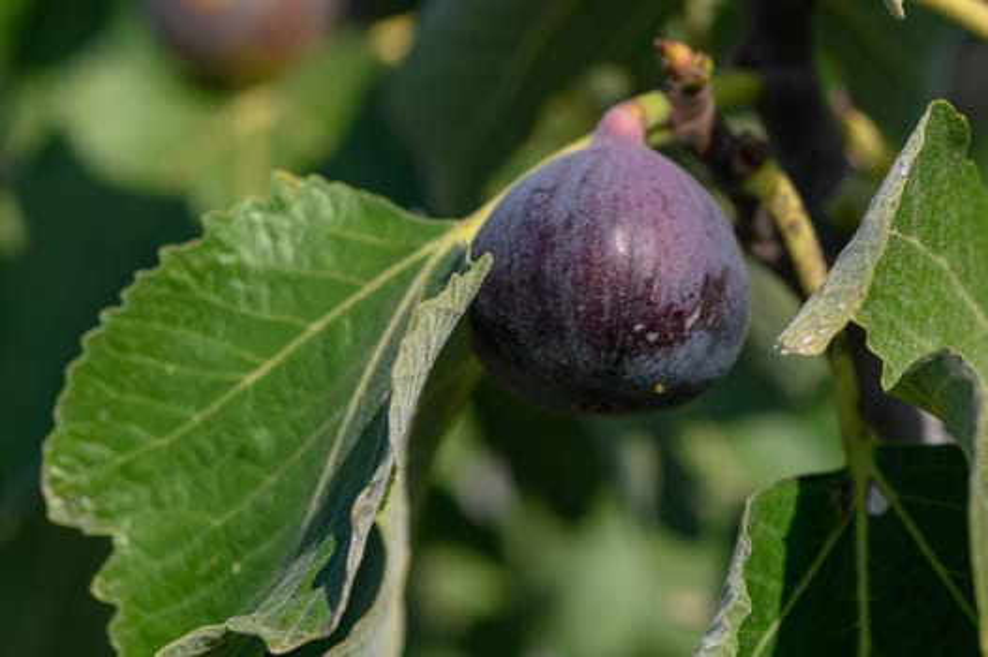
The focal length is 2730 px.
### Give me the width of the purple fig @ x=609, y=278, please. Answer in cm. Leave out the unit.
4.7

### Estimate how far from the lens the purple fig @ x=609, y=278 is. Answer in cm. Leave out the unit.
46.6

